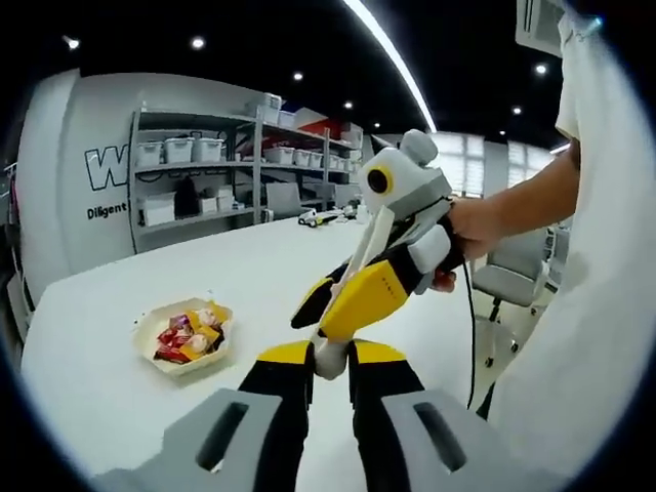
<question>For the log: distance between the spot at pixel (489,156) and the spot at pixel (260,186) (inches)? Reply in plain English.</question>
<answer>The segment joining the spot at pixel (489,156) and the spot at pixel (260,186) has a length of 218.7 in.</answer>
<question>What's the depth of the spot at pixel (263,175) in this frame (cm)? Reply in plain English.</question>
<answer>Relative to the camera, the spot at pixel (263,175) sits at a depth of 312.4 cm.</answer>
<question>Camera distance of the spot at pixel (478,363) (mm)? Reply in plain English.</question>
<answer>The z-distance from the camera to the spot at pixel (478,363) is 1030 mm.</answer>
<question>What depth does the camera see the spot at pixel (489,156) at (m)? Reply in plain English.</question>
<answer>The camera is separated from the spot at pixel (489,156) by 4.252 m.</answer>
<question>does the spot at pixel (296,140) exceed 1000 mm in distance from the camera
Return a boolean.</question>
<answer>True</answer>
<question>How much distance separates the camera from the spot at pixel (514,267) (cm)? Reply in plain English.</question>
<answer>The distance from the camera to the spot at pixel (514,267) is 126.0 cm.</answer>
